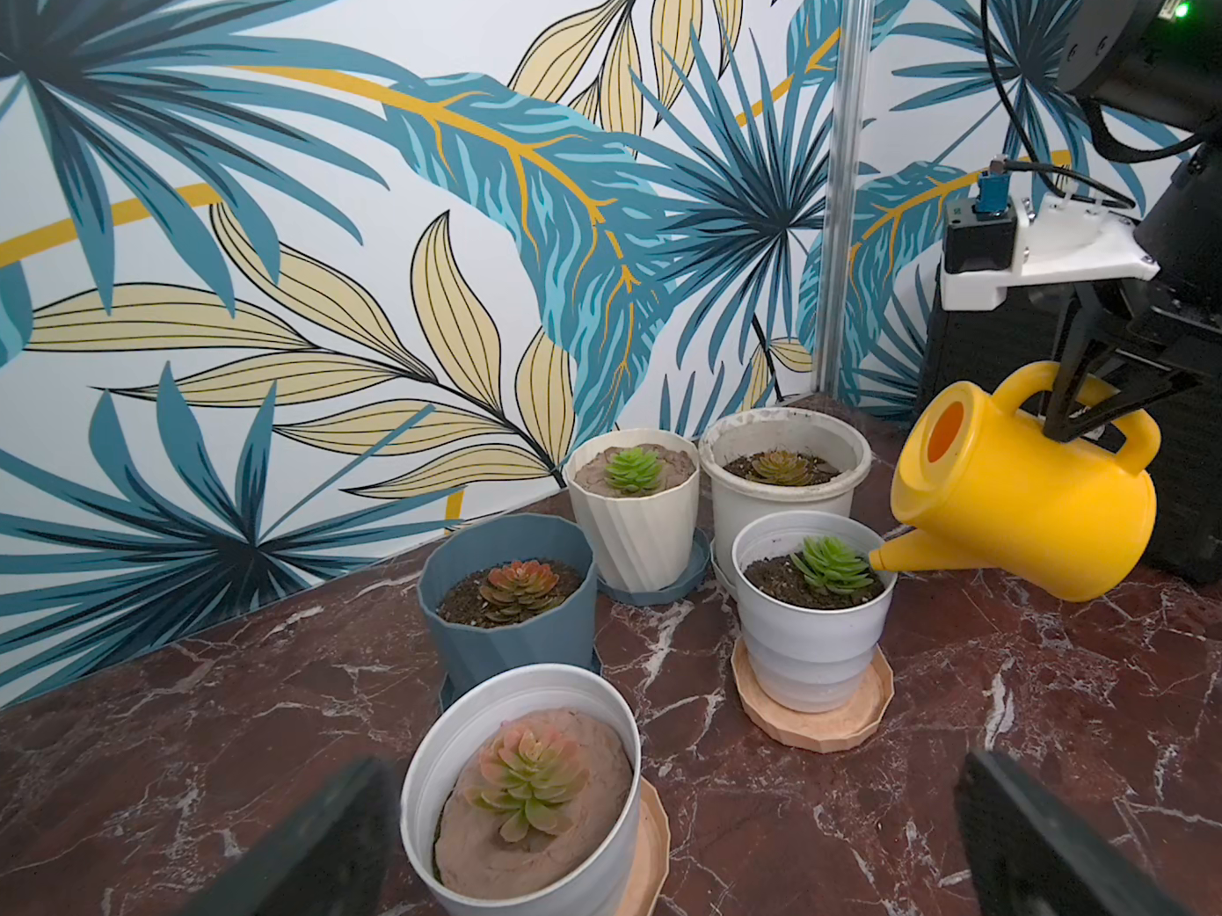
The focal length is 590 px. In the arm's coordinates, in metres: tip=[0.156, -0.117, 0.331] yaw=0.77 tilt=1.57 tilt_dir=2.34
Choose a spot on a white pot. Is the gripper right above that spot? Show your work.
White pot: pixel (811, 649)
Going straight down, the gripper lands: below the picture
Gap right in the picture ~ 0.101 m
Gap up in the picture ~ 0.265 m
Picture right, in the arm's axes = (cos(yaw), sin(yaw)) = (cos(0.77), sin(0.77)) = (0.718, 0.696)
Picture up, in the arm's axes = (-sin(yaw), cos(yaw)) = (-0.696, 0.718)
Move = gap right * picture right + gap up * picture up = 0.101 * (0.718, 0.696) + 0.265 * (-0.696, 0.718) = (-0.112, 0.261) m
Target = tip + move = (0.156, -0.117) + (-0.112, 0.261) = (0.044, 0.144) m
Length of the move = sqrt((-0.112)**2 + 0.261**2) = 0.284 m
Lined up (within 0.02 m)? 0.284 >= 0.02, so no
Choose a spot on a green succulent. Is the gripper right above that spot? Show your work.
Green succulent: pixel (831, 566)
Going straight down, the gripper lands: below the picture
Gap right in the picture ~ 0.127 m
Gap up in the picture ~ 0.324 m
Picture right, in the arm's axes = (cos(yaw), sin(yaw)) = (cos(0.77), sin(0.77)) = (0.718, 0.696)
Picture up, in the arm's axes = (-sin(yaw), cos(yaw)) = (-0.696, 0.718)
Move = gap right * picture right + gap up * picture up = 0.127 * (0.718, 0.696) + 0.324 * (-0.696, 0.718) = (-0.134, 0.321) m
Target = tip + move = (0.156, -0.117) + (-0.134, 0.321) = (0.022, 0.204) m
Length of the move = sqrt((-0.134)**2 + 0.321**2) = 0.348 m
Lined up (within 0.02 m)? 0.348 >= 0.02, so no
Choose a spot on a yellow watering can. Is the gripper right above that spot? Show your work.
Yellow watering can: pixel (1029, 512)
Going straight down, the gripper lands: below the picture
Gap right in the picture ~ 0.208 m
Gap up in the picture ~ 0.230 m
Picture right, in the arm's axes = (cos(yaw), sin(yaw)) = (cos(0.77), sin(0.77)) = (0.718, 0.696)
Picture up, in the arm's axes = (-sin(yaw), cos(yaw)) = (-0.696, 0.718)
Move = gap right * picture right + gap up * picture up = 0.208 * (0.718, 0.696) + 0.230 * (-0.696, 0.718) = (-0.011, 0.310) m
Target = tip + move = (0.156, -0.117) + (-0.011, 0.310) = (0.145, 0.193) m
Length of the move = sqrt((-0.011)**2 + 0.310**2) = 0.310 m
Lined up (within 0.02 m)? 0.310 >= 0.02, so no
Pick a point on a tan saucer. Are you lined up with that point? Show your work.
Tan saucer: pixel (814, 720)
Going straight down, the gripper lands: below the picture
Gap right in the picture ~ 0.113 m
Gap up in the picture ~ 0.269 m
Picture right, in the arm's axes = (cos(yaw), sin(yaw)) = (cos(0.77), sin(0.77)) = (0.718, 0.696)
Picture up, in the arm's axes = (-sin(yaw), cos(yaw)) = (-0.696, 0.718)
Move = gap right * picture right + gap up * picture up = 0.113 * (0.718, 0.696) + 0.269 * (-0.696, 0.718) = (-0.106, 0.272) m
Target = tip + move = (0.156, -0.117) + (-0.106, 0.272) = (0.050, 0.155) m
Length of the move = sqrt((-0.106)**2 + 0.272**2) = 0.292 m
Lined up (within 0.02 m)? 0.292 >= 0.02, so no
